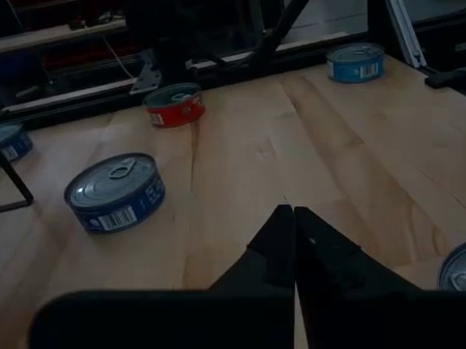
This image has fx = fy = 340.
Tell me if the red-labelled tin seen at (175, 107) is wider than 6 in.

no

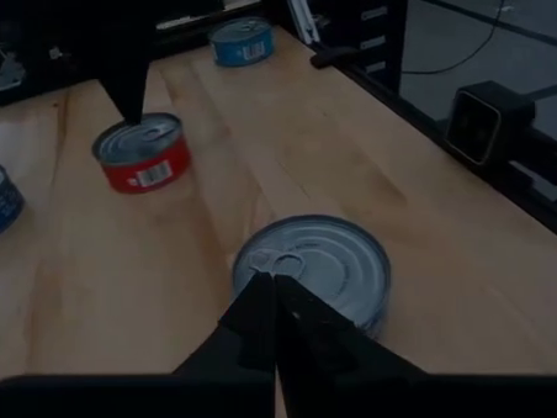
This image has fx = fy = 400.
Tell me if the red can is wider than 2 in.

yes

